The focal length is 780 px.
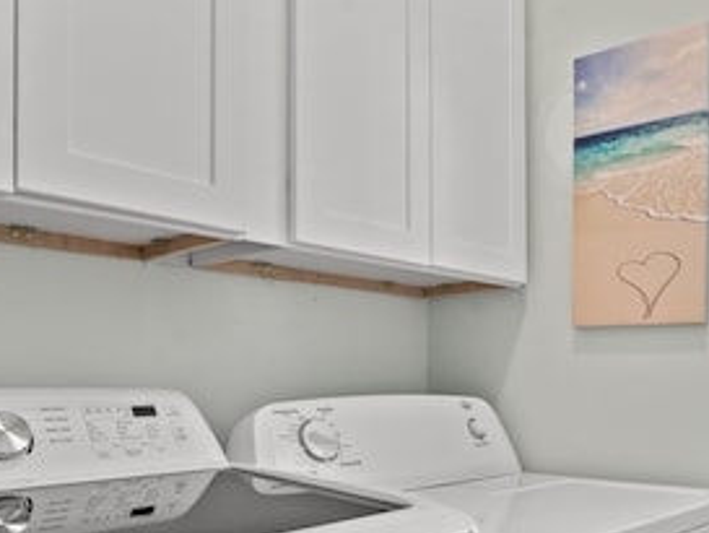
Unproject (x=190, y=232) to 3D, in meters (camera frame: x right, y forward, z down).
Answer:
(-0.27, 1.39, -0.05)

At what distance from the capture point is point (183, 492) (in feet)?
3.97

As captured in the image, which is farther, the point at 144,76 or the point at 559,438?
the point at 559,438

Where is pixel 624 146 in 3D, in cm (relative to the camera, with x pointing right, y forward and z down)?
(65, 186, -28)

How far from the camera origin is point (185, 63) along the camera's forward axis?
140 cm

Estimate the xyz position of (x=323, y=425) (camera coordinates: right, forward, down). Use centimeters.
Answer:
(-6, 163, 34)

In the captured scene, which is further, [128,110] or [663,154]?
[663,154]

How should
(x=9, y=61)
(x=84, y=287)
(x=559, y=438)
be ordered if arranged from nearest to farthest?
(x=9, y=61)
(x=84, y=287)
(x=559, y=438)

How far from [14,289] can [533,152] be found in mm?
1275

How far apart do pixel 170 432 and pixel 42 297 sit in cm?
35

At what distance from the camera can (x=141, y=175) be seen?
4.33 ft

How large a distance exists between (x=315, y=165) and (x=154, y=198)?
0.35m

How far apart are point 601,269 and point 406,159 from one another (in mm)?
552

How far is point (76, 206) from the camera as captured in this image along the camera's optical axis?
4.12ft

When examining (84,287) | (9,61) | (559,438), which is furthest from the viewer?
(559,438)

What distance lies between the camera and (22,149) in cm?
120

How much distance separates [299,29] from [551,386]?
1.03 m

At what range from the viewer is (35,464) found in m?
1.26

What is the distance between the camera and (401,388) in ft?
7.12

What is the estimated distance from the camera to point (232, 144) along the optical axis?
1.44 m

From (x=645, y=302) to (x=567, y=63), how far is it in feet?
2.16

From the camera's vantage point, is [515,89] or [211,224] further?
[515,89]

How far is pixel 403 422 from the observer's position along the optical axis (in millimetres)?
1771
